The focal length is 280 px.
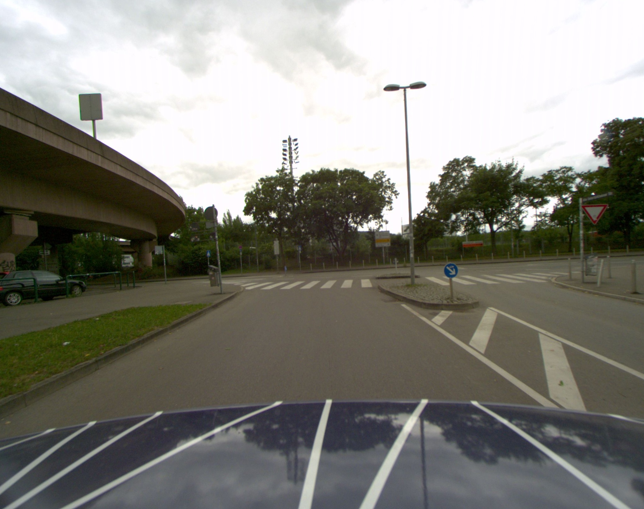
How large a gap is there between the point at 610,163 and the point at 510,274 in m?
32.7

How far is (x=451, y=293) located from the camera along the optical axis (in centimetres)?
947

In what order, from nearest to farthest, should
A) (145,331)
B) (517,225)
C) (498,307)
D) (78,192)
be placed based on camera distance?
(145,331) < (498,307) < (78,192) < (517,225)

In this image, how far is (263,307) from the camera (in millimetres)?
9575

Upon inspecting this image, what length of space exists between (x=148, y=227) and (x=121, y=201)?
33.9ft

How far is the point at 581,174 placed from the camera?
32.7 metres

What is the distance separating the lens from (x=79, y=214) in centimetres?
2065

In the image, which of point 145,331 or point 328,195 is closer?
point 145,331

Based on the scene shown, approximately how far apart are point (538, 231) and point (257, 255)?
128 feet

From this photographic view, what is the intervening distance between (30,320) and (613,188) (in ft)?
175

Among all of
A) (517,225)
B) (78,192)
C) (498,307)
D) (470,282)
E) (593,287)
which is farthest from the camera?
(517,225)

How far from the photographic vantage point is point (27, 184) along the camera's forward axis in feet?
54.6

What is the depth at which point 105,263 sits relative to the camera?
58.0 m

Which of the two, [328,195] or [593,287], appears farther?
[328,195]

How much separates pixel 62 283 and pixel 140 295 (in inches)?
123

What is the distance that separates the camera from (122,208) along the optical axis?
27125 millimetres

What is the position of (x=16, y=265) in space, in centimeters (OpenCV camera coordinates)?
(-1747, 65, 1673)

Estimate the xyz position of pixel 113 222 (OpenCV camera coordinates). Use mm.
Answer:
(-18096, -2793, 25313)

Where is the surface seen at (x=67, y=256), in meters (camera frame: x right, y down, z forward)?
(-61.42, 0.43, 70.27)

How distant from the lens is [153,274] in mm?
43465

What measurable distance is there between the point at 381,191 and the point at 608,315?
3528cm

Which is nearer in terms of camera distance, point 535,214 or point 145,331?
point 145,331

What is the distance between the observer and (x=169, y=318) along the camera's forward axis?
7385 millimetres
